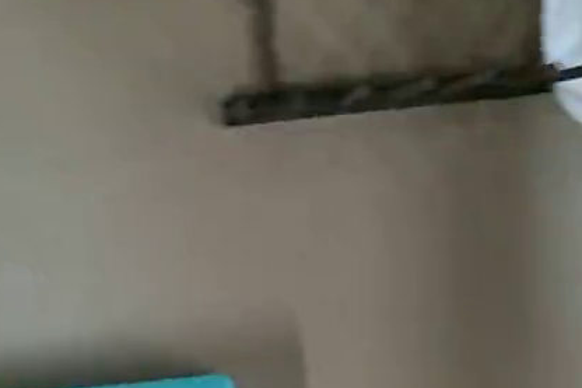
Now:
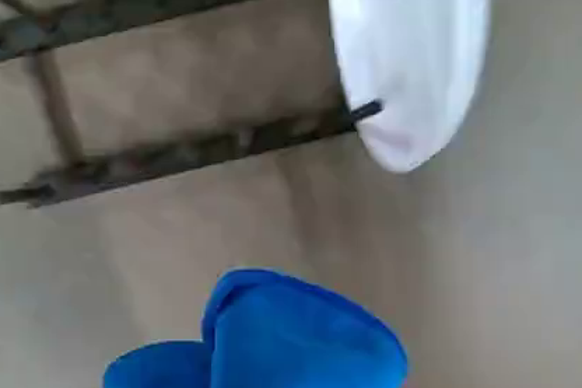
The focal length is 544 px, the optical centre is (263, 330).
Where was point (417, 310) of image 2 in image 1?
[556, 271]
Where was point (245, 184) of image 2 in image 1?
[426, 129]
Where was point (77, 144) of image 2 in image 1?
[278, 70]
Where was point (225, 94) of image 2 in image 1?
[426, 40]
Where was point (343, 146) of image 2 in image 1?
[523, 105]
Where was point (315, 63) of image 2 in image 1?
[515, 21]
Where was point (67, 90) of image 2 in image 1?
[279, 15]
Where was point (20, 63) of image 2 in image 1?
out of view
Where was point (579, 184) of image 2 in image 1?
out of view
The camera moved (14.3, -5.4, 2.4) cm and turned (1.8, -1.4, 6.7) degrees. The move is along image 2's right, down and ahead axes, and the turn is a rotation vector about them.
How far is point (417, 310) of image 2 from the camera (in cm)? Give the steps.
Match in image 1: (556, 271)
Lens distortion: small
With the camera's turn undone = (556, 271) rotated by (-1.8, 1.4, -6.7) degrees = (564, 253)
Disparity in x = 564 - 417 = 147 px
Pixels from centre = 564 - 263 = 301 px
Depth = (focal length × move right - pixels from centre × move ahead) / disparity = (544 × 14.3 - 301 × 2.4) / 147 = (7779.2 - 722.4) / 147 = 7056.8 / 147 = 48.0 cm
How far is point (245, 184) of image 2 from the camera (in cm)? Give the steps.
Match in image 1: (426, 129)
Lens distortion: small
With the camera's turn undone = (426, 129) rotated by (-1.8, 1.4, -6.7) degrees = (415, 129)
Disparity in x = 415 - 245 = 170 px
Pixels from centre = 415 - 263 = 152 px
Depth = (focal length × move right - pixels from centre × move ahead) / disparity = (544 × 14.3 - 152 × 2.4) / 170 = (7779.2 - 364.8) / 170 = 7414.4 / 170 = 43.6 cm
